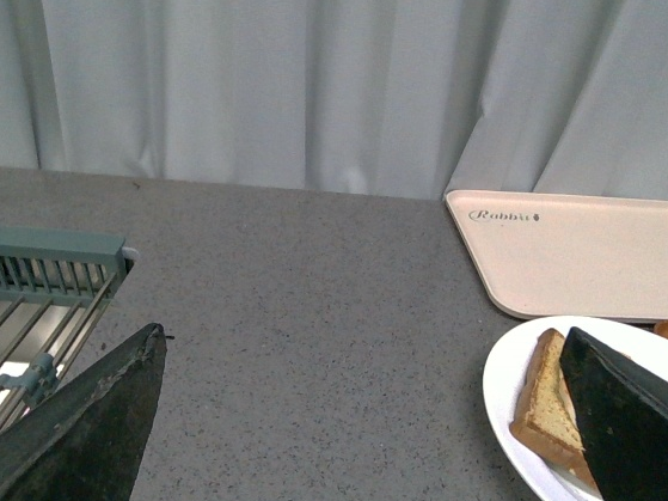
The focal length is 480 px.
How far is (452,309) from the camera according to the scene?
1.629 ft

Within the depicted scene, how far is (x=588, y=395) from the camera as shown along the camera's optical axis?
0.090 meters

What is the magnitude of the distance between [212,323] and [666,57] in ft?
2.050

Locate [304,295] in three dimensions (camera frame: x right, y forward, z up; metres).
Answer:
(-0.031, 0.492, -0.047)

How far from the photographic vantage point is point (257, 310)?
466mm

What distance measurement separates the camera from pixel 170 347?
1.363 feet

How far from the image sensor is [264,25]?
572 mm

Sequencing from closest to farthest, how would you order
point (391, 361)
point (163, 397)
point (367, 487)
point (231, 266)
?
point (367, 487), point (163, 397), point (391, 361), point (231, 266)

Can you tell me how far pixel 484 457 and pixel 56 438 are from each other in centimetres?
35.1

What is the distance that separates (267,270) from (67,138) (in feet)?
1.238

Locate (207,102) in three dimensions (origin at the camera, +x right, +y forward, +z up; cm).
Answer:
(-16.8, 62.7, 19.7)

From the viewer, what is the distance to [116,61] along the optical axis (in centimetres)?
60.4

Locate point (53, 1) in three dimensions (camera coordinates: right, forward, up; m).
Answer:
(-0.338, 0.557, 0.299)

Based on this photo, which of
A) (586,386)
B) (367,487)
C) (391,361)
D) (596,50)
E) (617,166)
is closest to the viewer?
(586,386)

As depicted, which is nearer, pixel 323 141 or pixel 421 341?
pixel 421 341

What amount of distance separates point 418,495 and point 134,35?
0.598 metres

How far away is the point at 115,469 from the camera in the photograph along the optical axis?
78mm

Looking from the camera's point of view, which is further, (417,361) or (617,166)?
(617,166)

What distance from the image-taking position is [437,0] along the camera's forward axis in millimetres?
554

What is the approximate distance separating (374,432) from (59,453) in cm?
32.5

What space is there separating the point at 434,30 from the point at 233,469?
51.6 cm

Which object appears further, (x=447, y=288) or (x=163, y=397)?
(x=447, y=288)

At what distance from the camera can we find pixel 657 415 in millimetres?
74
